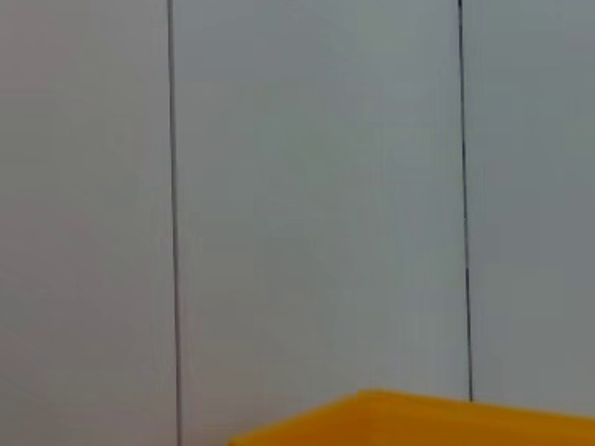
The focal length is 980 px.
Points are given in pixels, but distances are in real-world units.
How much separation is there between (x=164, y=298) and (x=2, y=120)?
0.146 metres

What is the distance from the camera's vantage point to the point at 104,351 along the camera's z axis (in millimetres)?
508

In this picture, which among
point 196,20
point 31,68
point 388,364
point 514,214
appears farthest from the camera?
point 514,214

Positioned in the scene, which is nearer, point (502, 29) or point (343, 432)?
point (343, 432)

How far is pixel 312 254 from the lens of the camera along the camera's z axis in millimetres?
668

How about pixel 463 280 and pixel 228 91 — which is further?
pixel 463 280

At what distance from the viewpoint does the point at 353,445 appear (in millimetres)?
572

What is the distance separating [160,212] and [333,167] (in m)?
0.183

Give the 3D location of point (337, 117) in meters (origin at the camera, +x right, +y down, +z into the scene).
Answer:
(0.028, -0.075, 0.691)

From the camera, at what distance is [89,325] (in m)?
0.498

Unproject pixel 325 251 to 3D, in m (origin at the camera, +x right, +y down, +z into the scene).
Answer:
(0.019, 0.019, 0.682)

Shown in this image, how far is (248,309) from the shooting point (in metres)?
0.607

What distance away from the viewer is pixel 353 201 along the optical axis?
28.03 inches

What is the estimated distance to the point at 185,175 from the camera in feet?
1.812

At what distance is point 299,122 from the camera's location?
0.650 meters

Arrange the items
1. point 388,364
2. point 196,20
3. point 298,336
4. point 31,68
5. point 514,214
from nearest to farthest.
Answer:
1. point 31,68
2. point 196,20
3. point 298,336
4. point 388,364
5. point 514,214

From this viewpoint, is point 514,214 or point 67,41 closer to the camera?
point 67,41

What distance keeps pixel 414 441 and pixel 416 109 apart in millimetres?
314

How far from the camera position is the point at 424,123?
81.2 cm

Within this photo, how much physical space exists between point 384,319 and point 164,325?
255 mm

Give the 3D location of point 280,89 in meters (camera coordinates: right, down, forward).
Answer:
(-0.011, -0.086, 0.628)

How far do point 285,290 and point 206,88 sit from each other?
0.493 ft

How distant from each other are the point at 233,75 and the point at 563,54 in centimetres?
36.1
